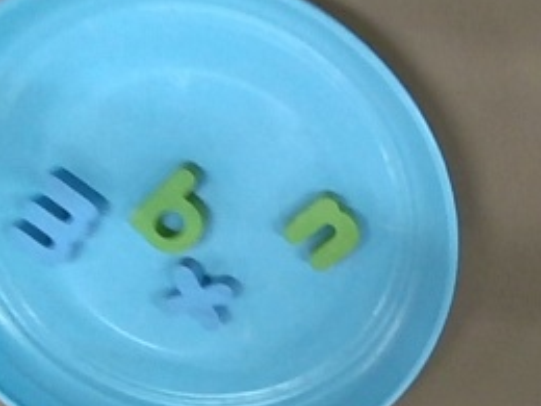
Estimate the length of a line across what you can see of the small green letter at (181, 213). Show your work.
True size ≈ 2.3 cm
Edges: (157, 188), (202, 234)
Size in pixels = √((202 - 157)² + (234 - 188)²) = 64 px
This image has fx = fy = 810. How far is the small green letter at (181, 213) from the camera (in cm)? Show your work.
Distance = focal length × true size / size in pixels = 810 × 2.3 / 64 = 29.1 cm
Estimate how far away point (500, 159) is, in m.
0.30
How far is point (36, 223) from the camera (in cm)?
30.0
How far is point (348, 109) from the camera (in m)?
0.28
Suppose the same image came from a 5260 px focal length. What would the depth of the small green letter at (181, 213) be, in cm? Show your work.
Distance = focal length × true size / size in pixels = 5260 × 2.3 / 64 = 189.0 cm
